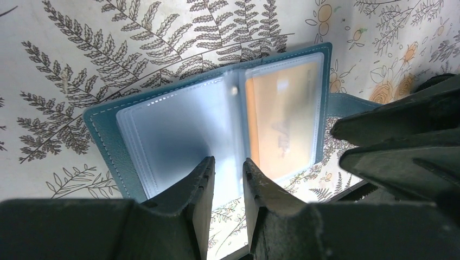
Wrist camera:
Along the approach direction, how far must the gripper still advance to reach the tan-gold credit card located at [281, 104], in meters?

0.03 meters.

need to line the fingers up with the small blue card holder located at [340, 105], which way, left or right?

right

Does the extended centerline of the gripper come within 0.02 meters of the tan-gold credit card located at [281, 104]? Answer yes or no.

No.

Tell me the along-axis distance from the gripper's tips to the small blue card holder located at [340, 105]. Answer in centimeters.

5 centimeters more.

